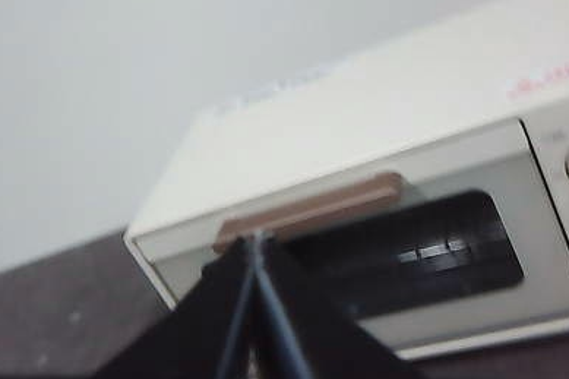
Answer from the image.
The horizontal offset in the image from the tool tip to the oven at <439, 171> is eleven centimetres right.
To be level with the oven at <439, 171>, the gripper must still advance twenty-seven centimetres.
